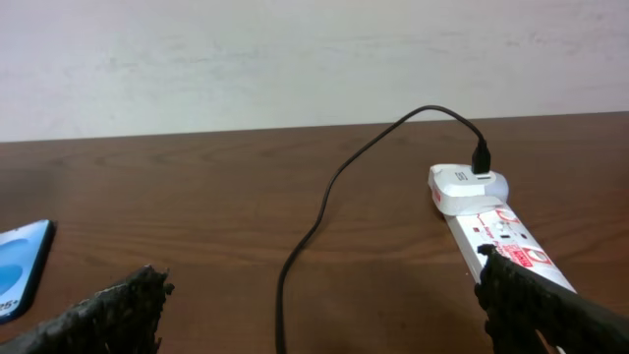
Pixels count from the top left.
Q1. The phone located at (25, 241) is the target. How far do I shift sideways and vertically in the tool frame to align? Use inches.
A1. Left by 13.5 inches, then down by 6.1 inches

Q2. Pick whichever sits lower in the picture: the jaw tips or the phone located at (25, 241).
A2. The jaw tips

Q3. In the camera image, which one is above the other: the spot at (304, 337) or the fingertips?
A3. The fingertips

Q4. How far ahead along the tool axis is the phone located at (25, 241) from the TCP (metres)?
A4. 0.235 metres

